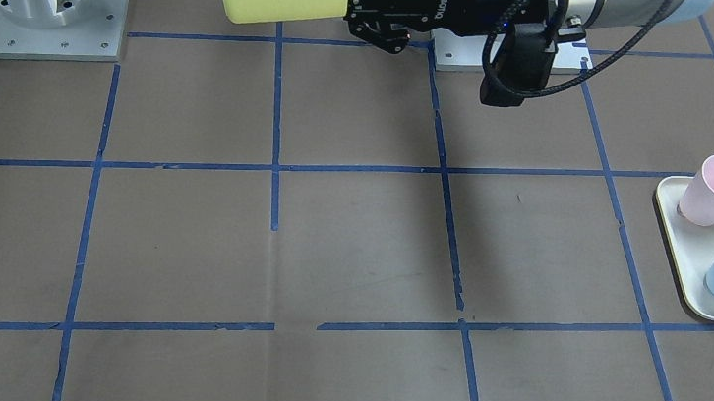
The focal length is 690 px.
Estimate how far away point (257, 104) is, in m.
1.026
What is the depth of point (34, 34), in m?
1.051
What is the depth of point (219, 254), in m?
0.899
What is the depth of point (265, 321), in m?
0.854
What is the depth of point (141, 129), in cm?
99.1
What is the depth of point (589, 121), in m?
1.038
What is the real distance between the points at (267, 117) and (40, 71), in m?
0.355
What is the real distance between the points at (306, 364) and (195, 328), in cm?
14.4
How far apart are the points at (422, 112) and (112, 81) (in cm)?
47.0
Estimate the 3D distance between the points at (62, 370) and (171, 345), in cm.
12.8
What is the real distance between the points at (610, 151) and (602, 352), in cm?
31.7
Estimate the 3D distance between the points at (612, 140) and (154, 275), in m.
0.692
